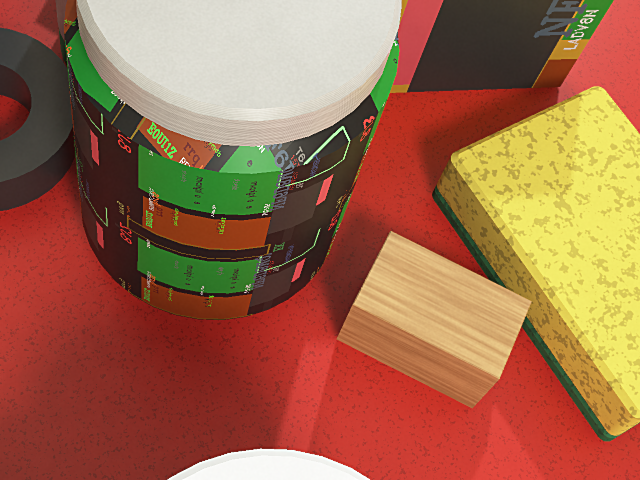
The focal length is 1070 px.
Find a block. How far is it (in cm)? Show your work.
Position in the image: (434, 320)
Opposite edges: (362, 285), (507, 357)
Size in the image = sqrt((507 - 362)^2 + (357 - 285)^2) = 162 px
Real size ≈ 4.9 cm
Distance from the camera = focal length * real size / size in the image = 1070 * 4.9 / 162 = 32.4 cm
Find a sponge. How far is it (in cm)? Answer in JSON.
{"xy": [563, 242], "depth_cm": 34.7}
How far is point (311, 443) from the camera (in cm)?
33.3
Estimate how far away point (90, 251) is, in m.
0.350
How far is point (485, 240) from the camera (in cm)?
35.8
